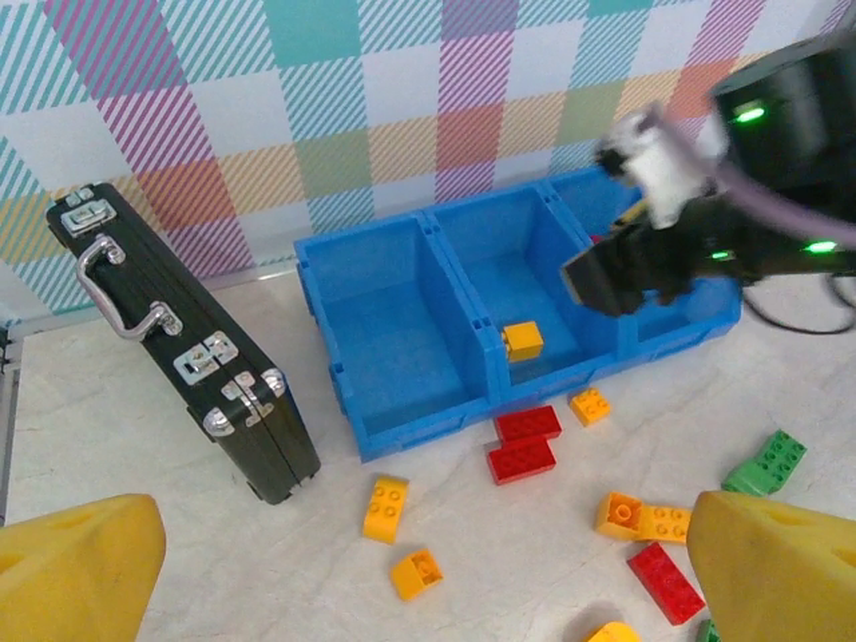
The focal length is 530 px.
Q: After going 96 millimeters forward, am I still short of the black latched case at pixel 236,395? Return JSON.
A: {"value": true}
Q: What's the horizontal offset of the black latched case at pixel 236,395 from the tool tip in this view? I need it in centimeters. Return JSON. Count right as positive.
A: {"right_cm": -12.8}
